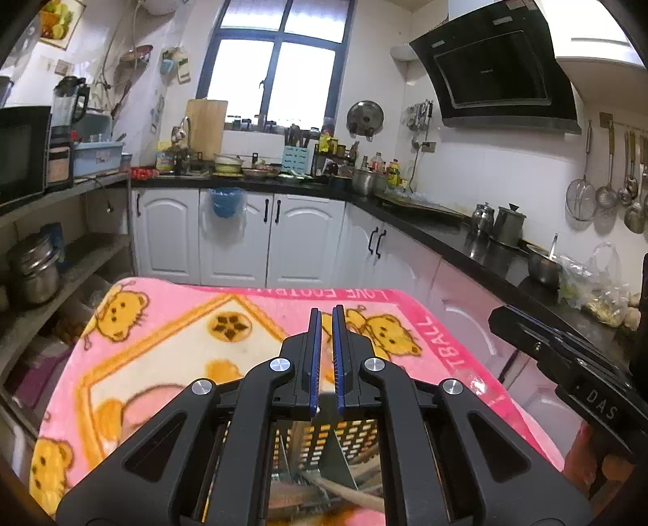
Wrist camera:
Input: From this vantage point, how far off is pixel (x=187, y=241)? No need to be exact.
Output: 4 feet
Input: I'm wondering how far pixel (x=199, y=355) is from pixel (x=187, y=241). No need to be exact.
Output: 4 feet
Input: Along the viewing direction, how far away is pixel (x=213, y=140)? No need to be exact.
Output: 5 feet
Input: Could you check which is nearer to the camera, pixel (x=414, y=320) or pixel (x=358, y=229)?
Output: pixel (x=414, y=320)
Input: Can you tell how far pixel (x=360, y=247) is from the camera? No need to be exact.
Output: 4 feet
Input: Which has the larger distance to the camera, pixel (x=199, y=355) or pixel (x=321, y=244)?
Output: pixel (x=321, y=244)
